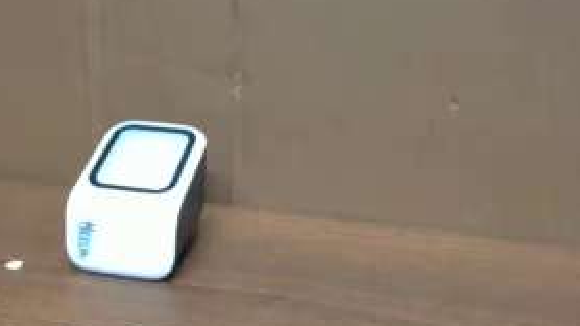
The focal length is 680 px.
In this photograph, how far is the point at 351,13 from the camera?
0.588 meters

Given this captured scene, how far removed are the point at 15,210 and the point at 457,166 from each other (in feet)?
1.341

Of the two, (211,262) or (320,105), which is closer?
(211,262)

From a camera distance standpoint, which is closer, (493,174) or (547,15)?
(547,15)

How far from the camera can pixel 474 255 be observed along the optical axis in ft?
1.911

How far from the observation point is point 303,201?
0.648 m

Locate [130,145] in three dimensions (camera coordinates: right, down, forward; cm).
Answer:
(-13.2, -1.4, 55.7)

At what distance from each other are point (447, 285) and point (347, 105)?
0.596 ft

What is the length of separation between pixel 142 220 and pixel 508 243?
324 mm

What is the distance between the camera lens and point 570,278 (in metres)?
0.551

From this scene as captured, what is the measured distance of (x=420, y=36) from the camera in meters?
0.583

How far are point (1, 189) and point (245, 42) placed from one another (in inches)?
11.34

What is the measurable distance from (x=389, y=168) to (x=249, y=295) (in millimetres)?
196

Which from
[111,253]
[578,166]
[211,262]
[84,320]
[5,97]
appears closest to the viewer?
[84,320]

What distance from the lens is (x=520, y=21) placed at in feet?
1.850

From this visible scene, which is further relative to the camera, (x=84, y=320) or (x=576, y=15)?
(x=576, y=15)

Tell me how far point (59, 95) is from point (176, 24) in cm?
14.4

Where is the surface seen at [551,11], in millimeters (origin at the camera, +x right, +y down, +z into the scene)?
(206, -118, 558)

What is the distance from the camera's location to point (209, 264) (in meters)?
0.540

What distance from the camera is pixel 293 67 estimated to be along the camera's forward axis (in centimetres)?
61.2

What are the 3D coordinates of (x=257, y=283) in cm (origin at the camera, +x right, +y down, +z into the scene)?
(-2.5, 9.3, 51.8)

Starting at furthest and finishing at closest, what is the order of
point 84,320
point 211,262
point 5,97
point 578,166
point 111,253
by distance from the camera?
1. point 5,97
2. point 578,166
3. point 211,262
4. point 111,253
5. point 84,320

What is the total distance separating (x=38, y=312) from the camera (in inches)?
18.05
